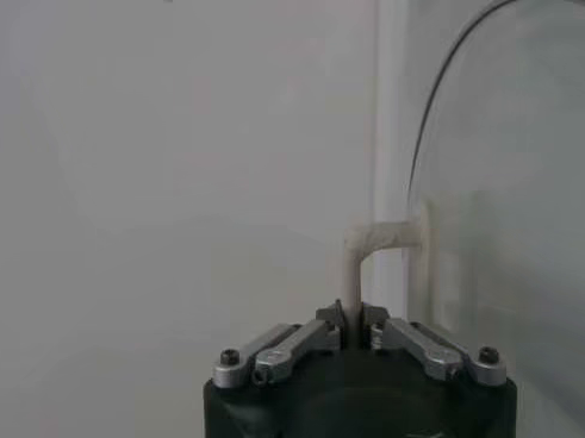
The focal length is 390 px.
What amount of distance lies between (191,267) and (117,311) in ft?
0.353

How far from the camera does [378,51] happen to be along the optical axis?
0.493 meters

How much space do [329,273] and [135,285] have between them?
0.820 ft

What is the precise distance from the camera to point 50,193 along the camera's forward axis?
0.499 m

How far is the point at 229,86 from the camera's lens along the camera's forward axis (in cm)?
50.1

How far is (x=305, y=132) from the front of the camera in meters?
0.513

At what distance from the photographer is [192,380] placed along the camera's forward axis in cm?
53.0

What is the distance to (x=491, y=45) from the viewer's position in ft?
0.693

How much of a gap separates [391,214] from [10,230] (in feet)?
1.493

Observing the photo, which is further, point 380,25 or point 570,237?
point 380,25

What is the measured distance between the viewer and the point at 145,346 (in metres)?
0.523

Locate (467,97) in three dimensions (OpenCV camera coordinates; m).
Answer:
(0.112, -0.078, 0.241)

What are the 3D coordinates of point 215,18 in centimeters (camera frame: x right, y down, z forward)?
(-9.4, -24.7, 49.2)

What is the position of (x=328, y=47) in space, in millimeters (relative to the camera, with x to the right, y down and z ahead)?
(47, -222, 504)

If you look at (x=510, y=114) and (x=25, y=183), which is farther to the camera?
(x=25, y=183)

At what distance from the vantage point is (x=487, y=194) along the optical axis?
21.6cm

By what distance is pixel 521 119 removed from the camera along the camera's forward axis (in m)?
0.182

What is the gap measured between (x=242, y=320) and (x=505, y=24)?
0.445 meters

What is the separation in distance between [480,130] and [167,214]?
39.5 centimetres

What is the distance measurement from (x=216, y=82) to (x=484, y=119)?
1.198 feet

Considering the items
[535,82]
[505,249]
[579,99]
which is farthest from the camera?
[505,249]

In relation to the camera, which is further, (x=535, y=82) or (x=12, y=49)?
(x=12, y=49)

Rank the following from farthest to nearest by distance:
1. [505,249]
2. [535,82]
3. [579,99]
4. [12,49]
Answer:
[12,49] > [505,249] > [535,82] > [579,99]
